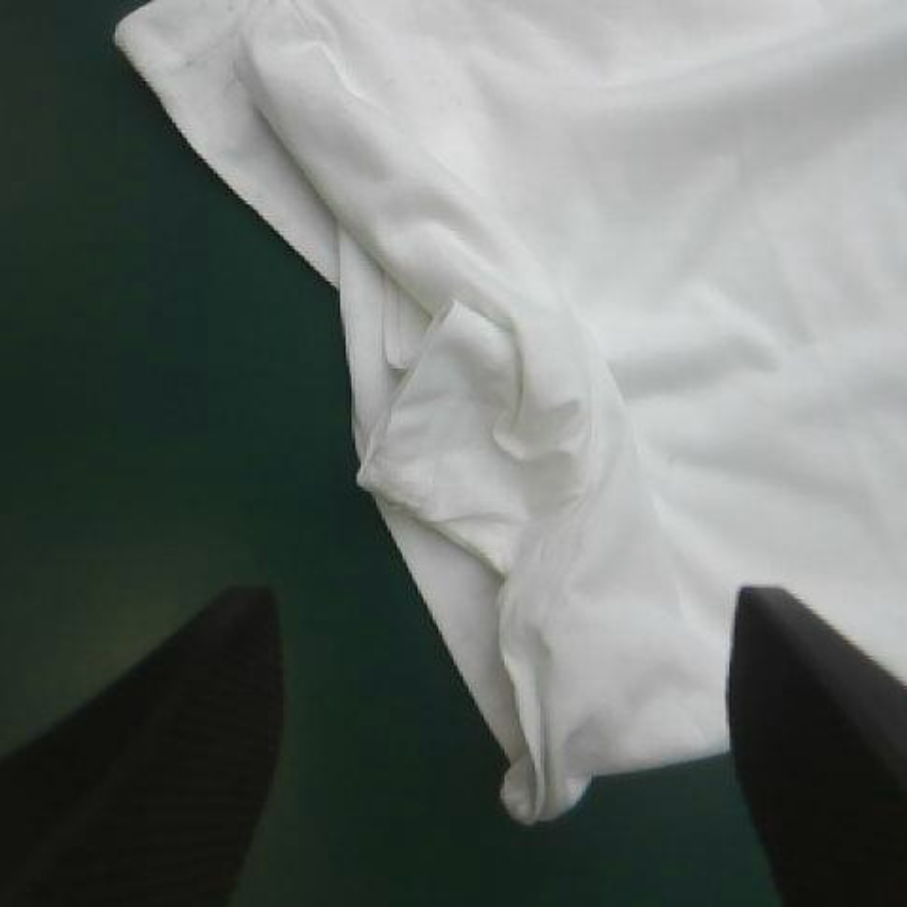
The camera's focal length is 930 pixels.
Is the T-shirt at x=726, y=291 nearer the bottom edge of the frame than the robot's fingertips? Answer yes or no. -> No.
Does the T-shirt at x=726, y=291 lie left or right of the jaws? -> Easy: right.
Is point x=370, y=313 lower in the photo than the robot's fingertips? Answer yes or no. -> No.
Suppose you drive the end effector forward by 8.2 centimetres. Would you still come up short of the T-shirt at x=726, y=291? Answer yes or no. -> yes
